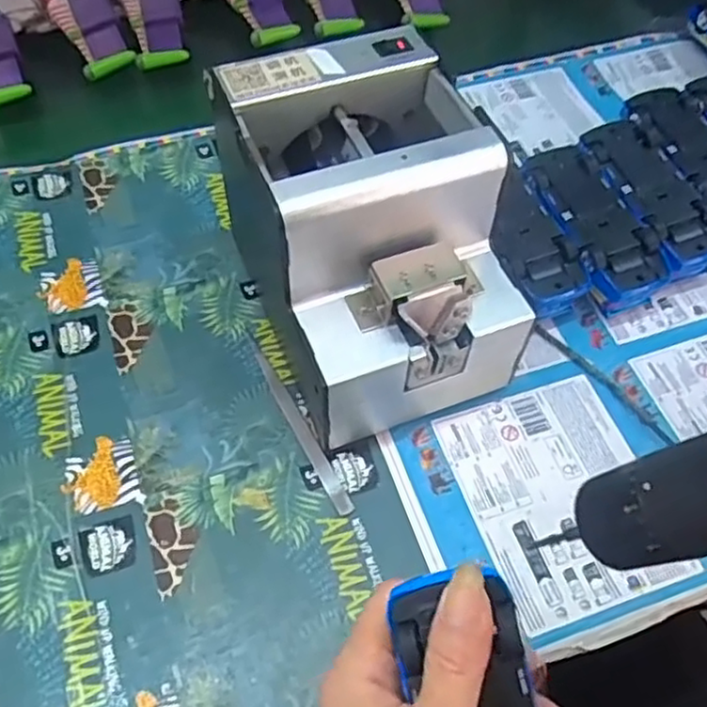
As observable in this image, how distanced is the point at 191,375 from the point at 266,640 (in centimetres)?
16.8

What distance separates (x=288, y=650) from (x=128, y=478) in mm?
134

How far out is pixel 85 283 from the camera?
0.469 m

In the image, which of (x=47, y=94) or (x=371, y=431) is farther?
(x=47, y=94)

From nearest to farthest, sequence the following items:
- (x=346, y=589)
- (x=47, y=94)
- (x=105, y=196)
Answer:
(x=346, y=589), (x=105, y=196), (x=47, y=94)

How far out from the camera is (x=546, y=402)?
1.410 ft

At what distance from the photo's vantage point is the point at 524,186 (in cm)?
47.7

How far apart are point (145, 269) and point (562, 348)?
0.292 meters

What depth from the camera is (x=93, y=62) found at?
1.868 ft

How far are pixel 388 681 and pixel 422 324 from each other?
0.168 m

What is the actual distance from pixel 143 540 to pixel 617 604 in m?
0.259

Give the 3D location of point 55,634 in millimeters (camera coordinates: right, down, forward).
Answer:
(-152, 144, 348)

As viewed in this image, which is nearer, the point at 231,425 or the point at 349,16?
the point at 231,425

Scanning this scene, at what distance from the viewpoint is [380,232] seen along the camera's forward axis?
372mm

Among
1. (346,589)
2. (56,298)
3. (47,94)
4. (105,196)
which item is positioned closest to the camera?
(346,589)

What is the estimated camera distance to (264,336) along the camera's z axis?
449 millimetres

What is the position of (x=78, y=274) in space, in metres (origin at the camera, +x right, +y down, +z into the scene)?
(-0.191, -0.055, 0.473)

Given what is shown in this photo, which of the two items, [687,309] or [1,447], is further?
[687,309]

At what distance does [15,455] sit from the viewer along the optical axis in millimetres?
398

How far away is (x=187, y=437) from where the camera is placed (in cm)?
40.9

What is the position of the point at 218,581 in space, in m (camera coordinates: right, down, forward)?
(-0.072, 0.122, 0.364)

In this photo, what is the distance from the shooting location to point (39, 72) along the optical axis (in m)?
0.605

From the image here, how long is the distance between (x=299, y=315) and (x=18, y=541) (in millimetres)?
198
